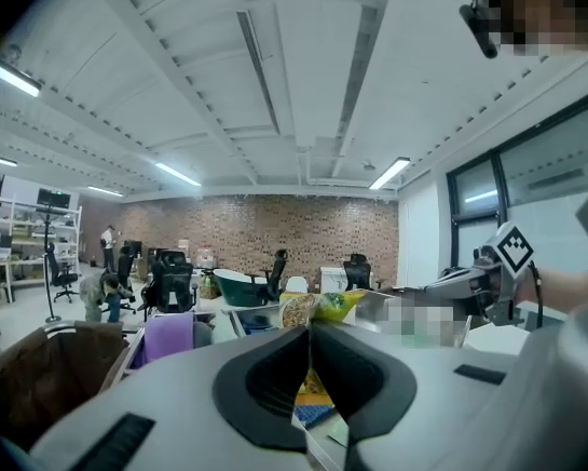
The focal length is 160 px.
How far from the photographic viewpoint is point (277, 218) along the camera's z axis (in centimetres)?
365.6

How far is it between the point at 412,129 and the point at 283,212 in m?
2.86

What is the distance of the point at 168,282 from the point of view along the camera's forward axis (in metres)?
1.69

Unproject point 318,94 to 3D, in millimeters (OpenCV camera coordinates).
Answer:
(191, -1232, 1167)

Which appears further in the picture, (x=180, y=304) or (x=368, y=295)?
(x=180, y=304)

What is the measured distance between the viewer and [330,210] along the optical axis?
359.4 cm

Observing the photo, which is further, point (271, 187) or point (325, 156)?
point (271, 187)

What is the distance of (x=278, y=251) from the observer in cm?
252.1

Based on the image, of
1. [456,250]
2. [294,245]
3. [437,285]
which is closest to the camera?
[437,285]

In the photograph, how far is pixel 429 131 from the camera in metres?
1.62

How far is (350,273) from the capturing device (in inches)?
100.21

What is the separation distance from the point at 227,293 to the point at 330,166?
3223mm

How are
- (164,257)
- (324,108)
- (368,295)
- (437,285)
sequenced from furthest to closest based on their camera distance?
(164,257)
(324,108)
(368,295)
(437,285)

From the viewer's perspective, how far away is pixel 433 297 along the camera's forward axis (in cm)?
19.4

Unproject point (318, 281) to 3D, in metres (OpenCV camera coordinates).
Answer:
(0.544, 1.018, 3.491)

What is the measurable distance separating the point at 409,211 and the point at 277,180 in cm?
303.9

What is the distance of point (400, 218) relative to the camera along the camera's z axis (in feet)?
11.04

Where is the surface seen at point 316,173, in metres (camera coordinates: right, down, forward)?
(0.480, -1.359, 3.422)

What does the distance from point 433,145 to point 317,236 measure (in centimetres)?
277.4

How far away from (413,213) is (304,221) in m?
2.35

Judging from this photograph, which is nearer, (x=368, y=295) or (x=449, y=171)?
(x=368, y=295)

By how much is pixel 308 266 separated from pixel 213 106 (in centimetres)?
323.4

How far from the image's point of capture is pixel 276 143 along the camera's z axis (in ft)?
8.08
